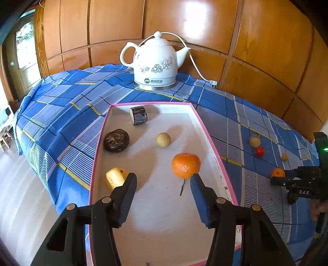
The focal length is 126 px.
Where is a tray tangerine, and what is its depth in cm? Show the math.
Pixel: (186, 165)
Endpoints: (175, 175), (199, 167)
Size in the image = √((199 - 175)² + (175 - 167)²) = 25 px
True size ≈ 3.5 cm
Depth = focal length · true size / size in the image = 126 · 3.5 / 25 = 17.6 cm
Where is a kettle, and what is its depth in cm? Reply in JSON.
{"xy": [155, 62], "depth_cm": 31.1}
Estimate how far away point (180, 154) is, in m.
0.18
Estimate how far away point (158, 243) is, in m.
0.12
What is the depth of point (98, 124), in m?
0.26
